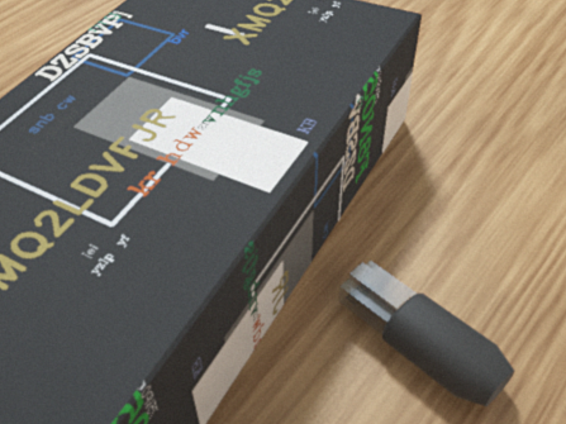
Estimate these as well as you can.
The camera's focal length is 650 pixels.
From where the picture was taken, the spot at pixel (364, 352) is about sixteen centimetres away.
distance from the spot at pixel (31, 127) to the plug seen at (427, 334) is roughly eleven centimetres
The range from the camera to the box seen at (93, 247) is thirteen centimetres.
